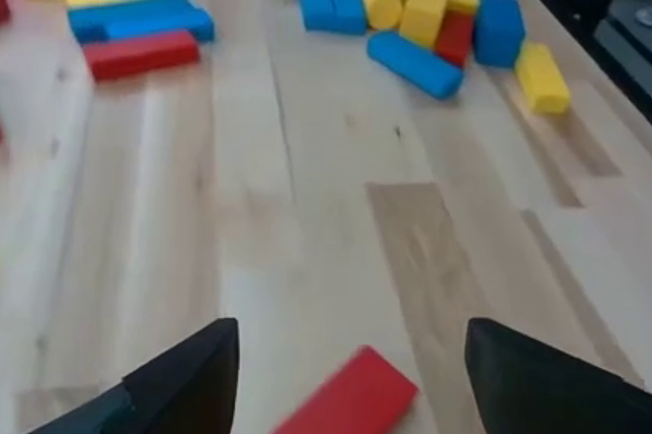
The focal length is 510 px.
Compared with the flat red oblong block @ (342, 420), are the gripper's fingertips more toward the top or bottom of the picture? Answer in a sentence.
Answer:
The gripper's fingertips are closer to the top edge than the flat red oblong block @ (342, 420).
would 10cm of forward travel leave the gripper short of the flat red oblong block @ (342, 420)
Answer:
no
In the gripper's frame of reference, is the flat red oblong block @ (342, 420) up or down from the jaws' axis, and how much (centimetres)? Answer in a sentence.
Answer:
For the arm to point straight at the flat red oblong block @ (342, 420), its up/down shift in the gripper's own frame is 7.2cm down.
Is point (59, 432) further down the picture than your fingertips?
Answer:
Yes.
